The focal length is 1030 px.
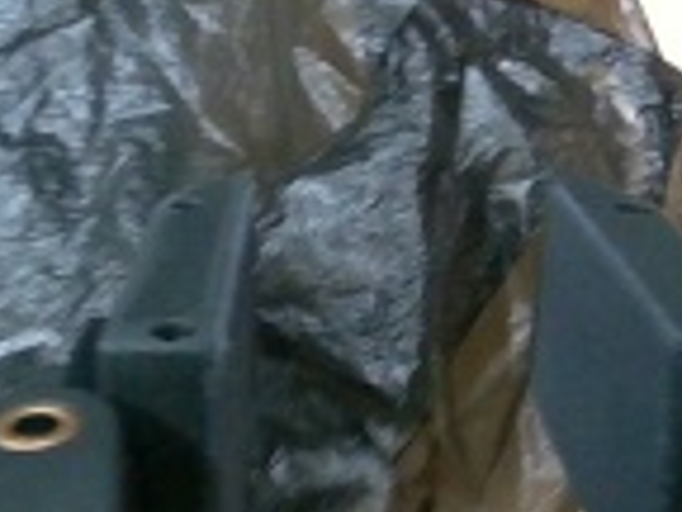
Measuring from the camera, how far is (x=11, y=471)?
63 millimetres

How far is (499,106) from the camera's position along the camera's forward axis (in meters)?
0.145

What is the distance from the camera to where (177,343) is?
0.073m

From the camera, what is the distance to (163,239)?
9.0 cm

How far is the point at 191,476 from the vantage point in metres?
0.075

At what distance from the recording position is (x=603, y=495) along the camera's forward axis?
8.7 centimetres

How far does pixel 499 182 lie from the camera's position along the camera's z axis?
13.7cm

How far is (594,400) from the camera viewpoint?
3.50 inches

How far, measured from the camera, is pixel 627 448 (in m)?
0.082
